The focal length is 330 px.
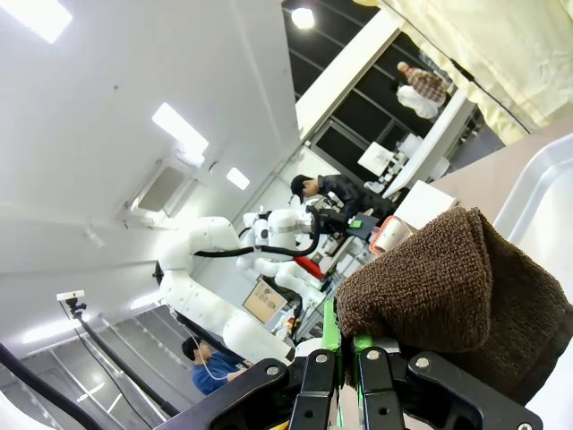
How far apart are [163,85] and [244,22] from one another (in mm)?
923

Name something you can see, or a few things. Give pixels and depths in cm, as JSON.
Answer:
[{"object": "cloth", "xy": [448, 287], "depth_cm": 10.4}]

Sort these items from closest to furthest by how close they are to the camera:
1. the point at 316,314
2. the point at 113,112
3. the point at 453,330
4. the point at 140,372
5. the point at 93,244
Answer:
the point at 453,330 → the point at 113,112 → the point at 316,314 → the point at 93,244 → the point at 140,372

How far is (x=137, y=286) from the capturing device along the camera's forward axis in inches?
158.11

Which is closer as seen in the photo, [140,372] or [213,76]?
[213,76]

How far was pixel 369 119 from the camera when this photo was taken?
19.789ft

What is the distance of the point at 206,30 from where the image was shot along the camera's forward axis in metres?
2.118

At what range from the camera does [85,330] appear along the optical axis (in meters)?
0.613

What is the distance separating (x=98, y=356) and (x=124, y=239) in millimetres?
1380

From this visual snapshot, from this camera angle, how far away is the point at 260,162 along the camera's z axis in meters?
5.176

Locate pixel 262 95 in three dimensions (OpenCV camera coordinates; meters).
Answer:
(-0.226, -1.530, 3.662)

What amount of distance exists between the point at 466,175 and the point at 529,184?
372 mm

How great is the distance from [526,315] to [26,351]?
3513mm

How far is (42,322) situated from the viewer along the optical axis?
2.419 metres

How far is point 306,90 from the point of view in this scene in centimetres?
585.8

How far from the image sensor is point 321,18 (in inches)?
214.14

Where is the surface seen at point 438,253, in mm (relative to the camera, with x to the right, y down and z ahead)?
(58, 11, 113)

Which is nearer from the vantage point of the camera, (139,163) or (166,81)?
(166,81)
